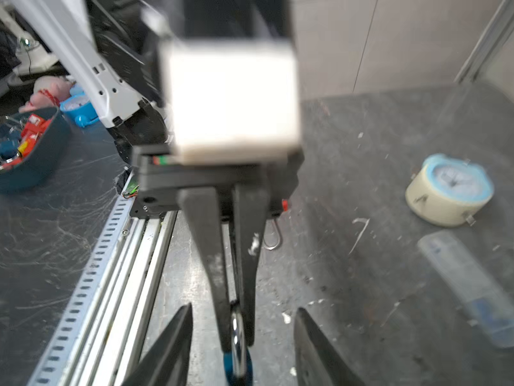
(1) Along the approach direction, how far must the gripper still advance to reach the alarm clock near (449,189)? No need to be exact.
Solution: About 0.21 m
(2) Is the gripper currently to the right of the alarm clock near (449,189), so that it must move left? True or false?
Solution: False
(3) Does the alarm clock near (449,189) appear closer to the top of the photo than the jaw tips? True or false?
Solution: True
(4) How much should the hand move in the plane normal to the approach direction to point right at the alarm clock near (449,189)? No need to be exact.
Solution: 0.30 m to the right; 0.05 m down
